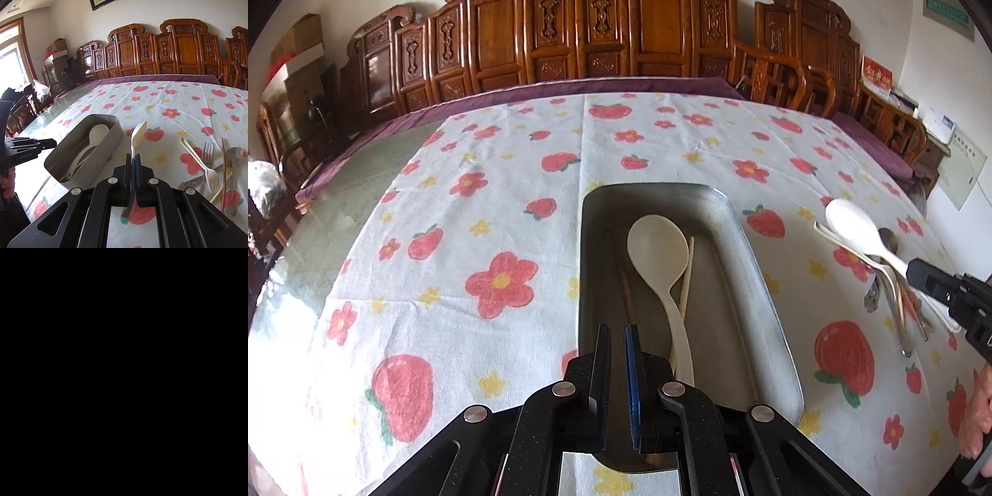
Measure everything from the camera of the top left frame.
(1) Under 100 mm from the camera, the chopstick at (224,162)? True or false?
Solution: false
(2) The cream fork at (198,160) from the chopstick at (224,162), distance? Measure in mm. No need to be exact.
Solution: approximately 60 mm
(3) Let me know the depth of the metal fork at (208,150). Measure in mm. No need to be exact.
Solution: approximately 201 mm
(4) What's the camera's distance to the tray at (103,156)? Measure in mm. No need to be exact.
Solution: approximately 243 mm
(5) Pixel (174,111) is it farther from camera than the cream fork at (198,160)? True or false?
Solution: true
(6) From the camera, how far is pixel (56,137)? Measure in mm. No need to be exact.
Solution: approximately 408 mm
